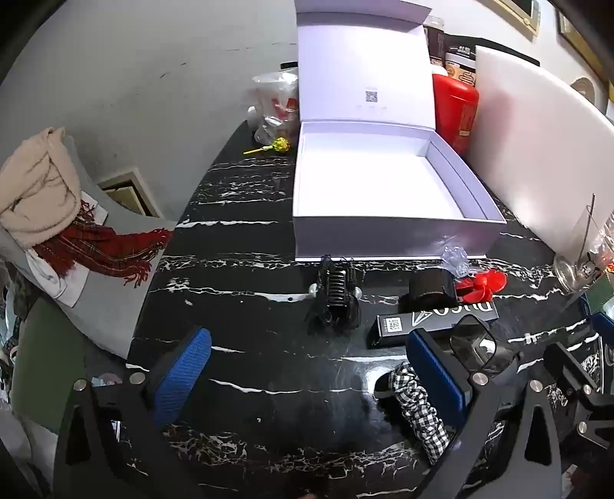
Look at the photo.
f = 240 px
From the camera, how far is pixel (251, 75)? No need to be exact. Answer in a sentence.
Pixel (251, 75) lies at roughly 43 centimeters from the camera.

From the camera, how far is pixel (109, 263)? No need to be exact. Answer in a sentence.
Pixel (109, 263) lies at roughly 55 centimeters from the camera.

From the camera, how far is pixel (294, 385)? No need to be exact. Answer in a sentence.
Pixel (294, 385) lies at roughly 16 centimeters from the camera.

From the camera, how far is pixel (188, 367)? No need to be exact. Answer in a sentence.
Pixel (188, 367) lies at roughly 8 centimeters from the camera.

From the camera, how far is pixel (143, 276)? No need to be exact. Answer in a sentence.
Pixel (143, 276) lies at roughly 57 centimeters from the camera.

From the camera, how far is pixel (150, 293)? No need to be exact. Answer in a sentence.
Pixel (150, 293) lies at roughly 22 centimeters from the camera.

